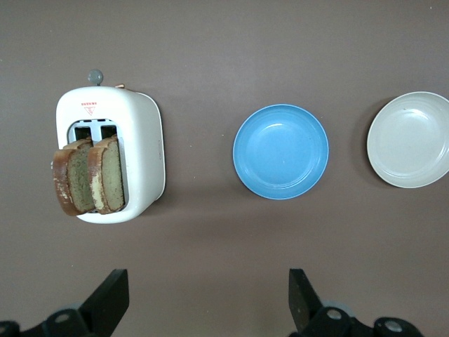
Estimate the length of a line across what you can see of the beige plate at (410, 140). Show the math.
Real span ≈ 19.7 cm
Edge pixels: (407, 93), (407, 188)
Span in pixels = 188 - 93 = 95 px
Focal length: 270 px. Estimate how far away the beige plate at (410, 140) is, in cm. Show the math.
Distance = focal length × real span / span in pixels = 270 × 19.7 / 95 = 56.0 cm
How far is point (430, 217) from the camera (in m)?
0.605
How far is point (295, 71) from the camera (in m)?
0.554
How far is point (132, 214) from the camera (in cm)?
44.5
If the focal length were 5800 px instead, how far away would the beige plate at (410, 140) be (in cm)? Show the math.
Distance = focal length × real span / span in pixels = 5800 × 19.7 / 95 = 1202.7 cm
